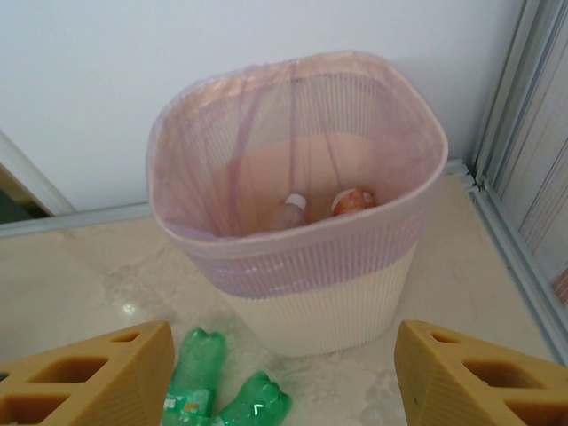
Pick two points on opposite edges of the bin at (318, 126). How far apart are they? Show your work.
True size ~ 31.0 cm
Edges: (216, 77), (402, 287)
Size in the image = sqrt((402 - 216)**2 + (287 - 77)**2) = 281 px
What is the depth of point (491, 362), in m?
0.07
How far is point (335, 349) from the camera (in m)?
0.46
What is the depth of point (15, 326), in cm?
59.8
